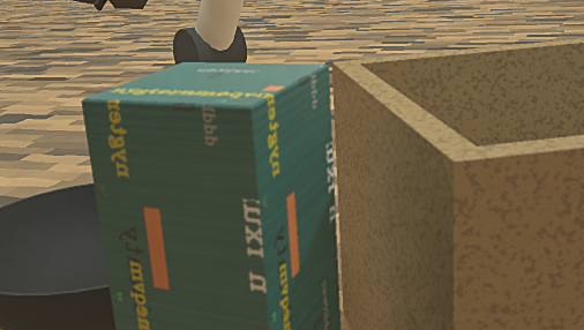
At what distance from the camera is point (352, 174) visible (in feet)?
1.357

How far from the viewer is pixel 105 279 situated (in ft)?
1.798

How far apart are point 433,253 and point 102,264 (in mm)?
345

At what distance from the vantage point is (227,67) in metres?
0.294

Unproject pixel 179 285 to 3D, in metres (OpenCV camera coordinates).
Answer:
(-0.041, 0.044, 0.263)

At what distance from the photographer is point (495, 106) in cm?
44.8

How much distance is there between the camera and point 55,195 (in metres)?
0.566

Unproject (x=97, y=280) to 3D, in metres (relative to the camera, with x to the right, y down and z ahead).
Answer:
(-0.147, 0.088, 0.547)

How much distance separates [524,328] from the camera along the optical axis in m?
0.274

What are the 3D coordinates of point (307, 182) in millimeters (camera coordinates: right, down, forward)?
(6, 7, 275)

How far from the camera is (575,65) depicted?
0.448 meters

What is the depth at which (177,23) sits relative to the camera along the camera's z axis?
208.4 centimetres

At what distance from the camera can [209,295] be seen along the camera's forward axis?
259mm
